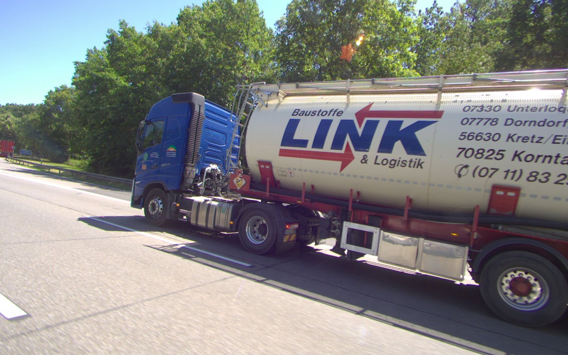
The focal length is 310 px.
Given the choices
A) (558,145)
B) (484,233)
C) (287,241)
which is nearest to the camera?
(558,145)

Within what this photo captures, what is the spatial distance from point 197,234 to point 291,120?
4083 millimetres

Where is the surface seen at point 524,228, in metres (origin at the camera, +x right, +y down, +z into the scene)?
(3.56, 0.73, 4.53)

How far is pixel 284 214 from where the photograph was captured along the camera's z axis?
6.48 m

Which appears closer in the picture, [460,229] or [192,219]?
[460,229]

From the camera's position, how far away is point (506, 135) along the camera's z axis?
4.69 m

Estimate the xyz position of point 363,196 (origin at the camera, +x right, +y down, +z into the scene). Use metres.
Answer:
(1.61, 0.38, 6.20)

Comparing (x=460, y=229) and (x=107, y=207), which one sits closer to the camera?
(x=460, y=229)

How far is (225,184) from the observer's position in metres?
8.35

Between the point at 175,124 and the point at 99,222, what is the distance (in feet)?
10.7

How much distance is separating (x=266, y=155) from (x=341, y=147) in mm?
2134

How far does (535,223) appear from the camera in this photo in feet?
14.9

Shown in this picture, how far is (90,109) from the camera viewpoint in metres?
30.0

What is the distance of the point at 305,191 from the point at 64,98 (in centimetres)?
9016

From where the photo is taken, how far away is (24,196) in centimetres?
1124

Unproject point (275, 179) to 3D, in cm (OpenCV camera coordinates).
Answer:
(-23, 5, 803)

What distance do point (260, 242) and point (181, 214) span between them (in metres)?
2.23

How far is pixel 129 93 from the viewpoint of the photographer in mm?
29325

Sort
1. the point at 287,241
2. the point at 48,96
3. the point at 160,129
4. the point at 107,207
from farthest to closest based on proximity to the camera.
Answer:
the point at 48,96
the point at 107,207
the point at 160,129
the point at 287,241

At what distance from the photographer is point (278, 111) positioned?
23.6 feet

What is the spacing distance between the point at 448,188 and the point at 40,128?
9491cm

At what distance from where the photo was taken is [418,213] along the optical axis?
18.4ft

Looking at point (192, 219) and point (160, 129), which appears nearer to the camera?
point (192, 219)
